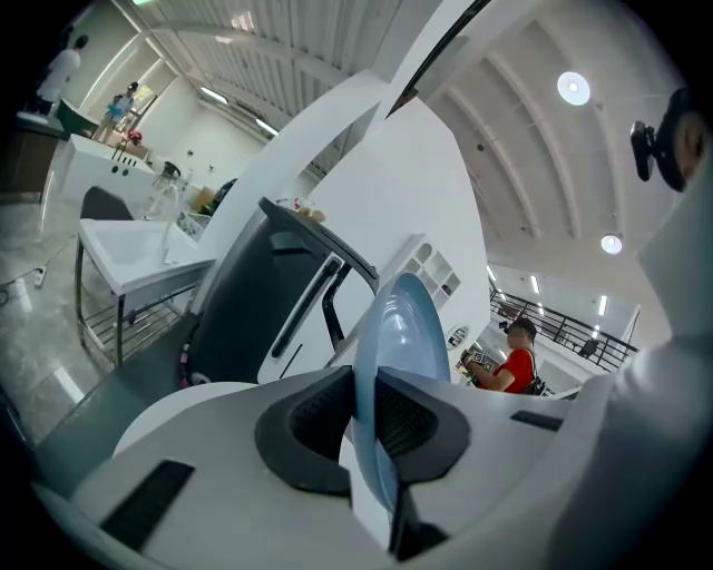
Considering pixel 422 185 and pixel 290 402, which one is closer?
pixel 290 402

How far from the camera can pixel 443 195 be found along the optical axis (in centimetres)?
209.6

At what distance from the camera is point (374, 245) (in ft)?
6.769

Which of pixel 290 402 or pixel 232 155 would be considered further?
pixel 232 155

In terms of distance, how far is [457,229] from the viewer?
225.1 cm

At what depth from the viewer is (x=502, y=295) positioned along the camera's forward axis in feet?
15.417

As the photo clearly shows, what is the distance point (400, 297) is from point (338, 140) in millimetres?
3211

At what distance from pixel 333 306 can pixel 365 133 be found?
2.103 meters

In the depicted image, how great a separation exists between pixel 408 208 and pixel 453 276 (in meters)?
1.165

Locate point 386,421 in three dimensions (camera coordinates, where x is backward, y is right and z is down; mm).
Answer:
(-81, 17, 80)

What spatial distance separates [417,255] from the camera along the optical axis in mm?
2008

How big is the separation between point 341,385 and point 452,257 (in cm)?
271.3

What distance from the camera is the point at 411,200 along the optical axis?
2.026 metres

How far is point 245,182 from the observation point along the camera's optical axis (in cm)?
83.9

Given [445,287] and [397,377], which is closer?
[397,377]

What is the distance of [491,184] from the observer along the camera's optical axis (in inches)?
147.03

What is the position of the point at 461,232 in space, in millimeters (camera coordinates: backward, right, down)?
(-2276, 1606, -794)

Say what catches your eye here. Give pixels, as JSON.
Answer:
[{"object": "plate", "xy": [397, 335]}]
